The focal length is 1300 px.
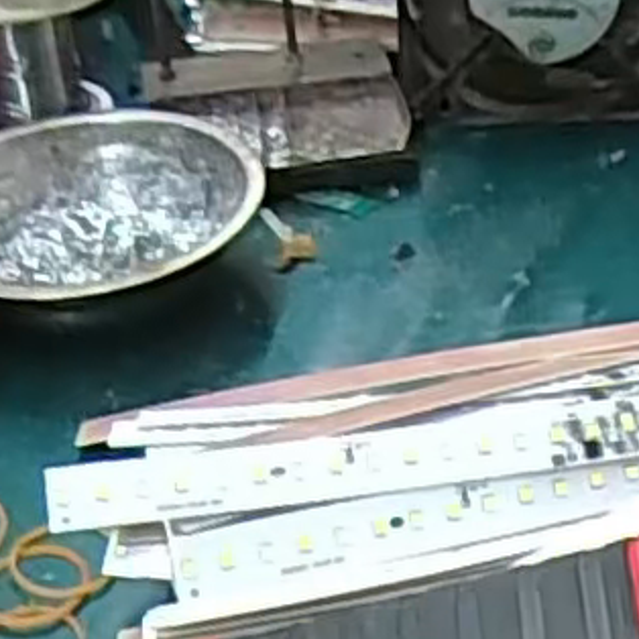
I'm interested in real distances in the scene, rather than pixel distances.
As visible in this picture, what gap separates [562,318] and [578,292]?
1.5 centimetres

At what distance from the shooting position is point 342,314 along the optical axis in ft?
1.538

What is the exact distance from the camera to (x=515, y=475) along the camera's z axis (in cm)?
34.3

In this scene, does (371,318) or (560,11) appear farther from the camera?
(560,11)

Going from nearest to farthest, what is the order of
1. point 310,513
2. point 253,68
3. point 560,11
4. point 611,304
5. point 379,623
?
1. point 379,623
2. point 310,513
3. point 611,304
4. point 560,11
5. point 253,68

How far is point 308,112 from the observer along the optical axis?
1.896ft

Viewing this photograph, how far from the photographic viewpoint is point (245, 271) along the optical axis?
0.494 m

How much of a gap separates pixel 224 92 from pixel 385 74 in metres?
0.072

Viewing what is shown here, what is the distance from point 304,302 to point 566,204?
118 millimetres

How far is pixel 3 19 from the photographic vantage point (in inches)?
22.23

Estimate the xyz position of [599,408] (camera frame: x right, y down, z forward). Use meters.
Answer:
(0.076, 0.024, 0.353)

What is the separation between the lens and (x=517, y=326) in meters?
0.452

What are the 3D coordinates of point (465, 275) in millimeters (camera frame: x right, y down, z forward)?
(54, -16, 484)

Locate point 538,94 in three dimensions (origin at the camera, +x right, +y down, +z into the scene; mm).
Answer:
(95, -98, 572)

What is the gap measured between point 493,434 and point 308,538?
5.7cm

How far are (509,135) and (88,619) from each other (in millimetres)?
312

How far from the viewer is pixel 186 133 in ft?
1.712

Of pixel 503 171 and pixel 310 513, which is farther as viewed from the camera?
pixel 503 171

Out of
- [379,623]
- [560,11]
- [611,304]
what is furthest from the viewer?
[560,11]

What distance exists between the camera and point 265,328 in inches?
18.39

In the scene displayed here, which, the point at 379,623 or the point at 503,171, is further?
the point at 503,171

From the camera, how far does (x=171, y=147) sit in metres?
0.524

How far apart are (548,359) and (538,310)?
6.2cm
